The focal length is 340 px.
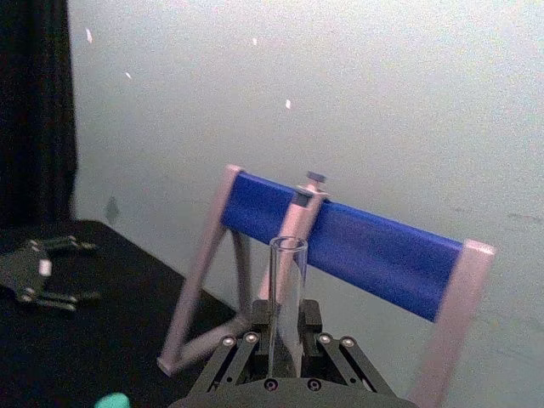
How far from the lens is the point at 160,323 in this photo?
1.742ft

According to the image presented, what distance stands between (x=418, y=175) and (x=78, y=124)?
0.876 m

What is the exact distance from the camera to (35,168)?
88.9 cm

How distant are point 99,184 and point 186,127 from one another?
0.379 metres

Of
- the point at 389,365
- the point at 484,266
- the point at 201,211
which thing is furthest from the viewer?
the point at 201,211

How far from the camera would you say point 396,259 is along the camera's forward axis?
0.966ft

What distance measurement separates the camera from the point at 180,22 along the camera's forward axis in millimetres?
609

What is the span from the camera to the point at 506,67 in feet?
1.072

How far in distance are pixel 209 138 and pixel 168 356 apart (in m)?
0.357

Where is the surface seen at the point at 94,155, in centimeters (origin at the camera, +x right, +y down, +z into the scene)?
(-45.4, -12.5, 86.2)

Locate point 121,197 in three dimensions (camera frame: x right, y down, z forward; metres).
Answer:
(-0.358, -0.016, 0.806)

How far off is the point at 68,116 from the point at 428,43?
88.9cm

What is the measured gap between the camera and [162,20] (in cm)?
63.8

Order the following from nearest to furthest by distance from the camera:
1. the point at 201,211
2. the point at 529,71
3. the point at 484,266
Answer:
1. the point at 484,266
2. the point at 529,71
3. the point at 201,211

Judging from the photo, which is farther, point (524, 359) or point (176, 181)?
point (176, 181)

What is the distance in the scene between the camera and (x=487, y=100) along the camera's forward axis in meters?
0.339

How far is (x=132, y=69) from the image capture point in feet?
2.352

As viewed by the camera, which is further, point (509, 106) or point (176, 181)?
point (176, 181)

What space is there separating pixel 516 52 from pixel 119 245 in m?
0.773

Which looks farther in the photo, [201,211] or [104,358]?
[201,211]

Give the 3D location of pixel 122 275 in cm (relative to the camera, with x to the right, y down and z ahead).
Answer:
(-28.6, 13.9, 64.7)

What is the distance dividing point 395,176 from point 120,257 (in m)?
0.584

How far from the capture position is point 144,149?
0.724 m
